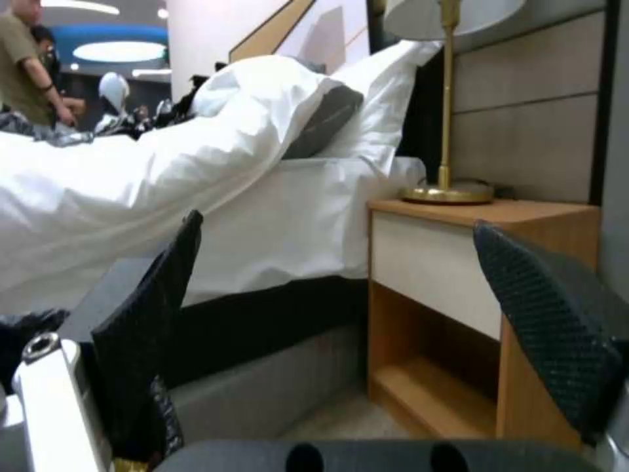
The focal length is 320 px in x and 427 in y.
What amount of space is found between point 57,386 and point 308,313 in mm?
683

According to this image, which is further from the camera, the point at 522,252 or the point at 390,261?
the point at 390,261

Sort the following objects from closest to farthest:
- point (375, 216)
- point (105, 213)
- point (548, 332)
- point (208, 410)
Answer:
point (548, 332) → point (105, 213) → point (208, 410) → point (375, 216)

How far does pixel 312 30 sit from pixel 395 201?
0.755 m

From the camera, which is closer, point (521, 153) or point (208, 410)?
point (208, 410)

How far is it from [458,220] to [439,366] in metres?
0.417

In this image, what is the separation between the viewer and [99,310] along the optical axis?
8.0 cm

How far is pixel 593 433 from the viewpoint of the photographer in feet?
0.241

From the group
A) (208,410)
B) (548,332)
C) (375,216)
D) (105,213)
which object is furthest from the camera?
(375,216)

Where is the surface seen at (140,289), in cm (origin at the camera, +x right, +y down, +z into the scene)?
(-4.8, 1.1, 8.7)

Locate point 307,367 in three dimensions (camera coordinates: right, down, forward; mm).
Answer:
(-16, 235, 747)

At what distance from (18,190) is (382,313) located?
71.8 cm

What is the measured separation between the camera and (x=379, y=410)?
77.4 cm

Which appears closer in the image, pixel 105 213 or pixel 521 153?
pixel 105 213

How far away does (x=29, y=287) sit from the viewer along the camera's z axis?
17.42 inches

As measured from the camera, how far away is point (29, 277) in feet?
1.441

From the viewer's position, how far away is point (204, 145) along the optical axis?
54.7 cm

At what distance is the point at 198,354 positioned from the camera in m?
0.597

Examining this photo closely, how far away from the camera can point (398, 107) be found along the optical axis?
2.803 ft

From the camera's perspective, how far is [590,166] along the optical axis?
2.141 ft

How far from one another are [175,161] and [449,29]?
611 millimetres

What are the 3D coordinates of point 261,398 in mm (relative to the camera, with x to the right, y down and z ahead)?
(-111, 260, 667)

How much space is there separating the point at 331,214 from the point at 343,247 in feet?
0.212
